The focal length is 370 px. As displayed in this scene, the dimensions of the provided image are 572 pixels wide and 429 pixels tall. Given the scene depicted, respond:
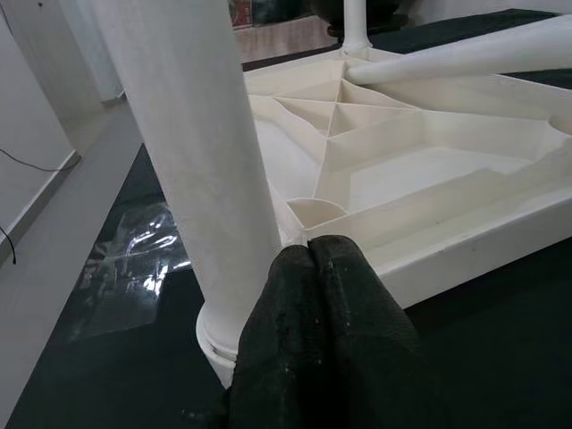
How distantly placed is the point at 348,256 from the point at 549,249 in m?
0.193

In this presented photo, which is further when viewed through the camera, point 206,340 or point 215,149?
point 206,340

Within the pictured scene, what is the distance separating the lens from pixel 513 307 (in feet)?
0.606

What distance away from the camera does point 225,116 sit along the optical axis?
0.106 meters

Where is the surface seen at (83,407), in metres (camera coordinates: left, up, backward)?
(0.104, -0.099, -0.185)

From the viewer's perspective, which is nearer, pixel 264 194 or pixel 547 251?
pixel 264 194

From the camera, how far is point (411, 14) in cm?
122.6

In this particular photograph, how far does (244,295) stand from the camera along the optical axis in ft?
0.449

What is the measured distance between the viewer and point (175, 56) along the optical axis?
0.095 meters

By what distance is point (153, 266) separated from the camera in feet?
0.878

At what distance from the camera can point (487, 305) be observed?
18.8 cm

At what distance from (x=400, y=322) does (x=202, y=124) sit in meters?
0.074

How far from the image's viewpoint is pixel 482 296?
192 millimetres

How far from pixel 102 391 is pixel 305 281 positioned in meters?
0.175

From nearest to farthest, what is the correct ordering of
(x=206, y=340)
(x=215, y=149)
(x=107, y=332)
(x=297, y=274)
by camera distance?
(x=297, y=274), (x=215, y=149), (x=206, y=340), (x=107, y=332)

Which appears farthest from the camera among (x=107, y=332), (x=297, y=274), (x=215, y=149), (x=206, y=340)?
(x=107, y=332)

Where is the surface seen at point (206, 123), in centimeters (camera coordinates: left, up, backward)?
(2.3, 2.5, -10.4)

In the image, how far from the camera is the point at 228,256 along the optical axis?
12.7 cm

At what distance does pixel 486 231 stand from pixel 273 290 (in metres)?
0.150

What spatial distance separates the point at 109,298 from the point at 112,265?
1.44 inches

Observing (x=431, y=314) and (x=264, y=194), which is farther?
(x=431, y=314)

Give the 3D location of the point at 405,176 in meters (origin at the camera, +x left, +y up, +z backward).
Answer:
(-0.087, 0.027, -0.266)

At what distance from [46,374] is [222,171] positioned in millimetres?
182
